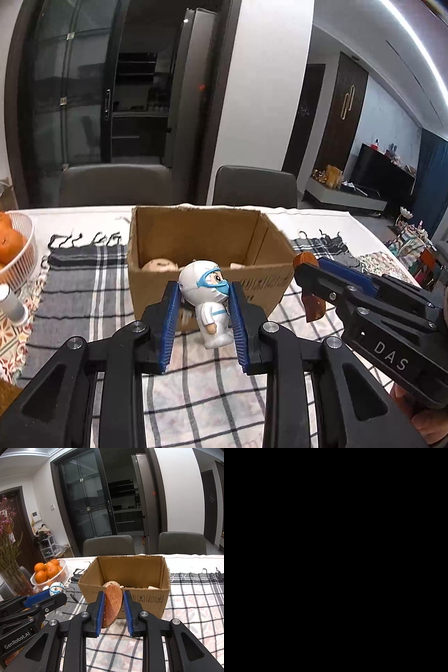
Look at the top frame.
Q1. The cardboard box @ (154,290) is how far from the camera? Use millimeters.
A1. Its depth is about 229 mm.

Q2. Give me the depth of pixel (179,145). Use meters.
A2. Its depth is about 1.543 m.

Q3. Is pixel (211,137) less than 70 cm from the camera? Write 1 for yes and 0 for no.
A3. 0

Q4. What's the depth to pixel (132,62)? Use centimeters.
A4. I'd estimate 229.6 cm.

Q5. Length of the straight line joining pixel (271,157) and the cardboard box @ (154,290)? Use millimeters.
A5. I get 1547 mm.

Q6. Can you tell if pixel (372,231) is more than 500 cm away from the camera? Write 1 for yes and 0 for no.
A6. 0

